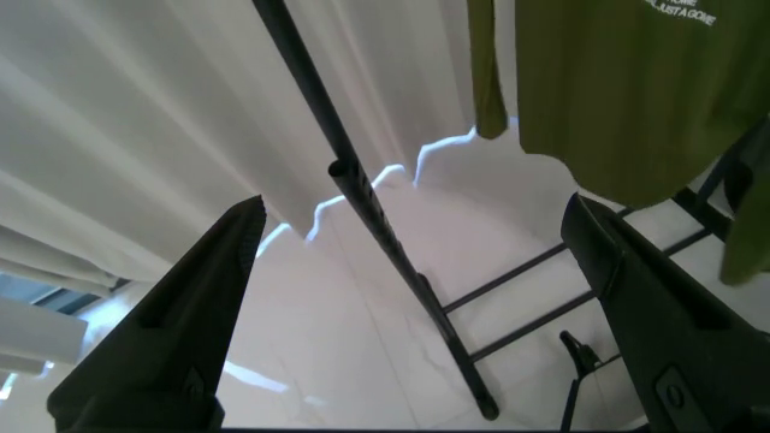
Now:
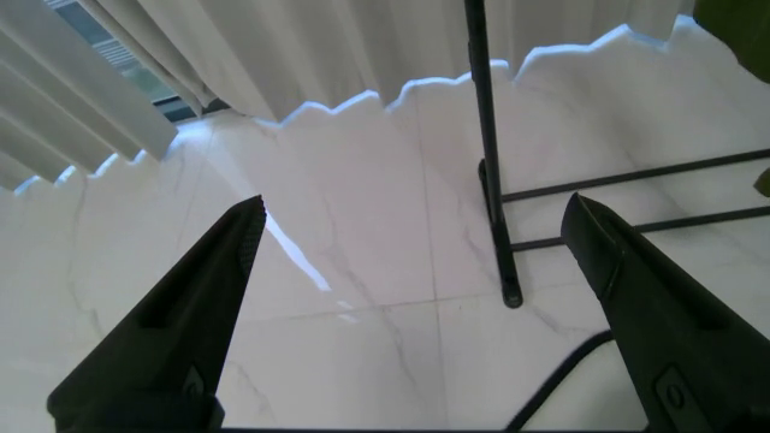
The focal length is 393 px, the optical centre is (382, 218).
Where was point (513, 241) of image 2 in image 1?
[470, 351]
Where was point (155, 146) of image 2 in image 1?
[64, 351]
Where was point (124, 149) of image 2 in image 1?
[25, 366]
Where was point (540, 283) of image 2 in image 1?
[507, 385]
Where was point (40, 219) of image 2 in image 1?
out of view
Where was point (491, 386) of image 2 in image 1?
out of view
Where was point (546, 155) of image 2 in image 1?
[468, 252]
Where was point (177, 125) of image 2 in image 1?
[81, 315]
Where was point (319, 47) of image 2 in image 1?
[222, 208]
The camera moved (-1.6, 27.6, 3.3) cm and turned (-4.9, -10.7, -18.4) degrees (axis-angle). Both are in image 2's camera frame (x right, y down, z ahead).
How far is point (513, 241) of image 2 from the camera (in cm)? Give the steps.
In image 1: (470, 351)
Lens distortion: small
Without the rotation = (470, 351) rotated by (4.9, 10.7, 18.4) degrees = (503, 354)
Disparity in y = 354 - 241 = 113 px
Pixels from centre = 354 - 218 = 136 px
Depth = (focal length * move down - pixels from centre * move ahead) / disparity = (393 * 27.6 - 136 * 3.3) / 113 = (10846.8 - 448.8) / 113 = 10398 / 113 = 92.0 cm
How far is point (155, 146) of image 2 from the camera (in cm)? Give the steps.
In image 1: (64, 351)
Lens distortion: small
Without the rotation = (64, 351) rotated by (4.9, 10.7, 18.4) degrees = (157, 220)
Disparity in y = 220 - 146 = 74 px
Pixels from centre = 220 - 218 = 2 px
Depth = (focal length * move down - pixels from centre * move ahead) / disparity = (393 * 27.6 - 2 * 3.3) / 74 = (10846.8 - 6.6) / 74 = 10840.2 / 74 = 146.5 cm
